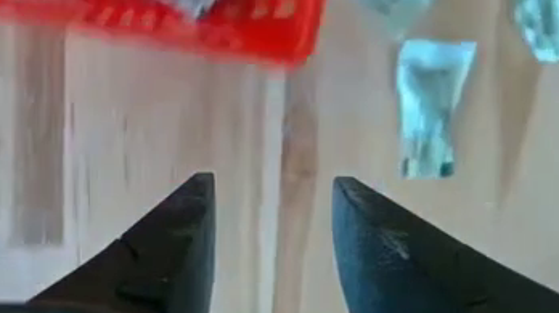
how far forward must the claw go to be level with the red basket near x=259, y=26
Roughly 8.2 centimeters.

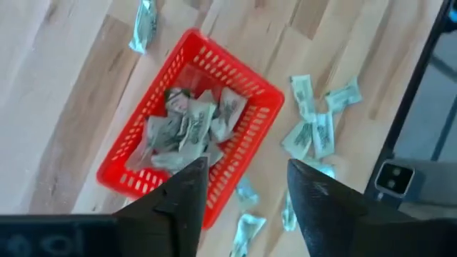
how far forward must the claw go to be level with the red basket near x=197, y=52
Roughly 14.2 centimeters.

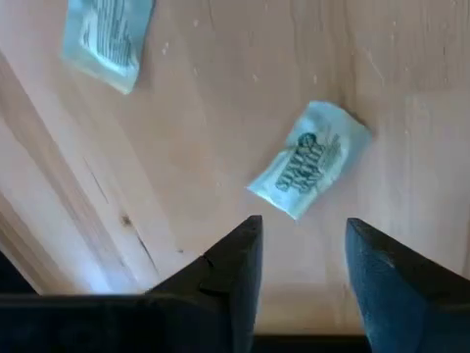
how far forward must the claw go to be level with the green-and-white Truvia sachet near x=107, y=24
Roughly 4.7 centimeters.

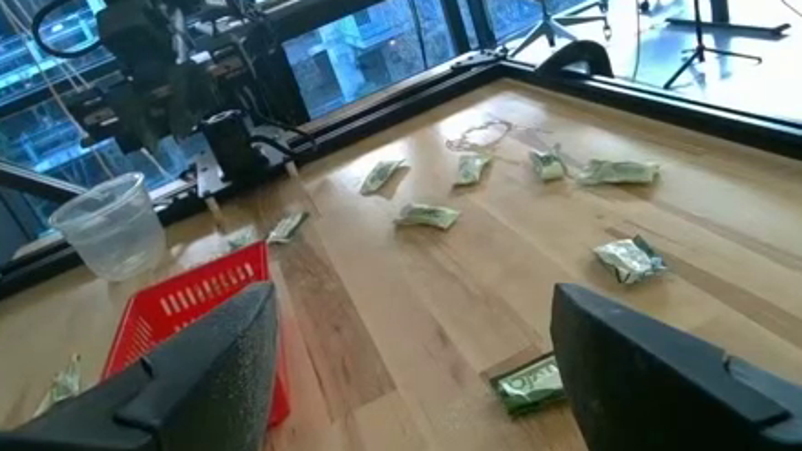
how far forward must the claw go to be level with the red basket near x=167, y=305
Roughly 29.9 centimeters.

